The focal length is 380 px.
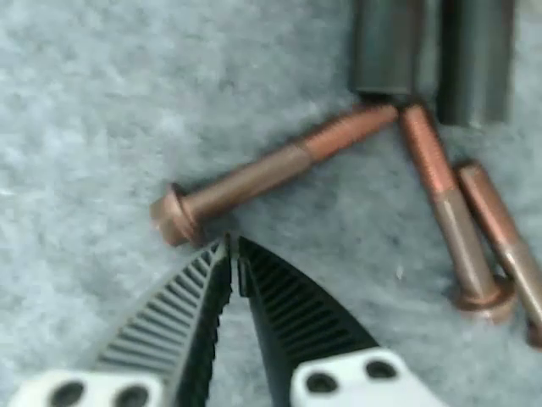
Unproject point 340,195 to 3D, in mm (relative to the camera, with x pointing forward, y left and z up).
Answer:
(128, -24, 4)

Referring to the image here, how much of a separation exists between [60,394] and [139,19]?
0.10 metres

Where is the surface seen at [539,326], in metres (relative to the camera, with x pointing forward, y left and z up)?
(0.132, -0.093, -0.041)

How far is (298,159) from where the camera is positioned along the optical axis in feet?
0.39

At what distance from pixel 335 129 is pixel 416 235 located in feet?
0.15

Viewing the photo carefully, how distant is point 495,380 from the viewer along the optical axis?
0.15 m

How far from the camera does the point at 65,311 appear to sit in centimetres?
13.5

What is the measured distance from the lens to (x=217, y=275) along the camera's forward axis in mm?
110

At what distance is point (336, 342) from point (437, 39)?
94 millimetres

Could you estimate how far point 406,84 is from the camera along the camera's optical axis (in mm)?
110

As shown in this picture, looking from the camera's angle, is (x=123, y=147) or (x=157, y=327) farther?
(x=123, y=147)

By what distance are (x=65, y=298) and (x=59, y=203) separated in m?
0.03

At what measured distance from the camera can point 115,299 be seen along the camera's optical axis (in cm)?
13.4

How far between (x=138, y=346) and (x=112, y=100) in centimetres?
7.4

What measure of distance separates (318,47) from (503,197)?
0.08 meters

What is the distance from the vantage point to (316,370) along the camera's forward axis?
7.5 cm

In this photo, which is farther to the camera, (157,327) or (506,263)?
(506,263)

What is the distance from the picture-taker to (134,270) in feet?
0.43

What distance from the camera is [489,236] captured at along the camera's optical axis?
12.8 cm

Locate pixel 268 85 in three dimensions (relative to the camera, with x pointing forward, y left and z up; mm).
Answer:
(119, 0, 38)
